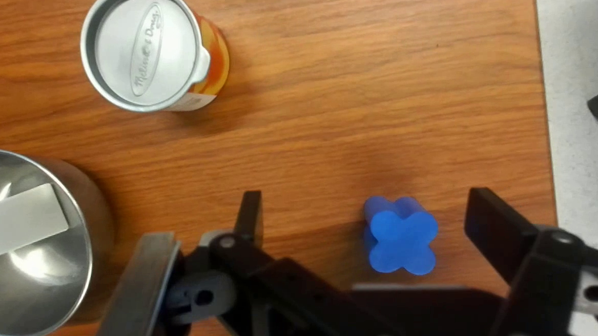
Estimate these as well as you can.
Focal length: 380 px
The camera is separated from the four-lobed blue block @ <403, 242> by 213 mm.
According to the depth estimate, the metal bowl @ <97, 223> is 229 mm from the camera.
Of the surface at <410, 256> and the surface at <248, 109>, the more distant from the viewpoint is the surface at <248, 109>.
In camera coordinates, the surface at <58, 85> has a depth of 259 mm.
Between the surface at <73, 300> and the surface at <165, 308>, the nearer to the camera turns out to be the surface at <165, 308>.
